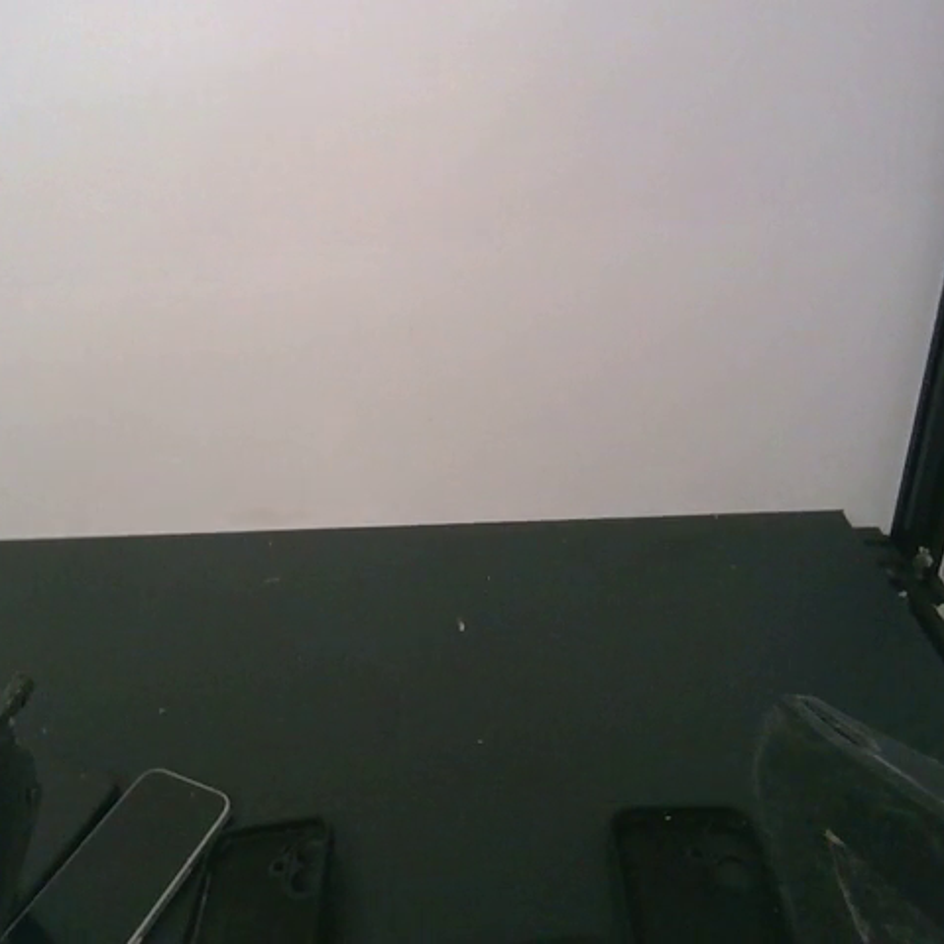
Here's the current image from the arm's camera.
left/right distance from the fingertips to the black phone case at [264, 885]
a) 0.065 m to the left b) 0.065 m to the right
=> a
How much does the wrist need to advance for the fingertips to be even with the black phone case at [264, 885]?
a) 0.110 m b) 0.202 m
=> b
